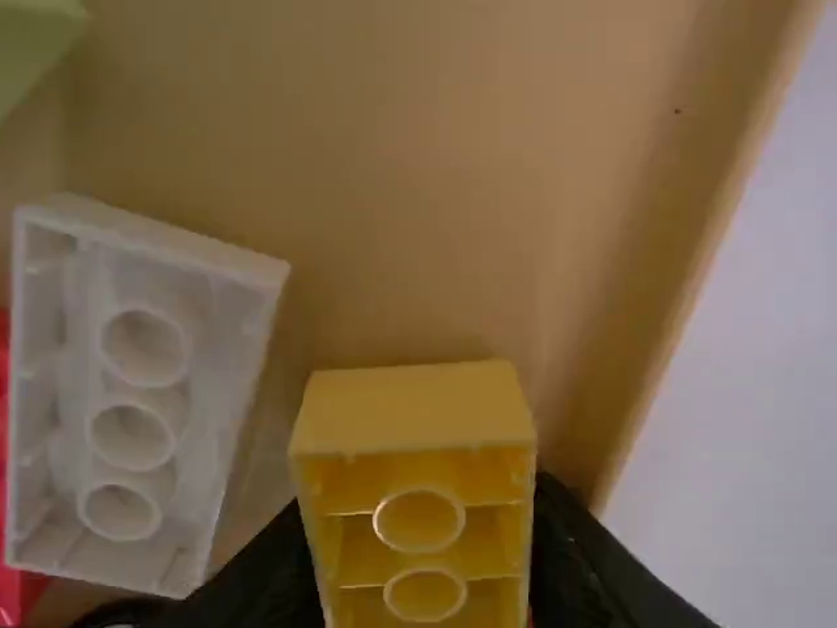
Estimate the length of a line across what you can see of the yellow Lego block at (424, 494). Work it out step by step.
True size: about 3.1 cm
Edge pixels: (298, 494), (532, 494)
Size in pixels = 532 - 298 = 234 px
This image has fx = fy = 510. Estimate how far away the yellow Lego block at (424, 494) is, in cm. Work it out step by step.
Distance = focal length * true size / size in pixels = 510 * 3.1 / 234 = 6.8 cm
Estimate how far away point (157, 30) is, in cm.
6.5
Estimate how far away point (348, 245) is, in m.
0.078
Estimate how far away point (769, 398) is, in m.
0.097
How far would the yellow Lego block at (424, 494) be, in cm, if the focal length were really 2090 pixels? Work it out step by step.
Distance = focal length * true size / size in pixels = 2090 * 3.1 / 234 = 27.7 cm
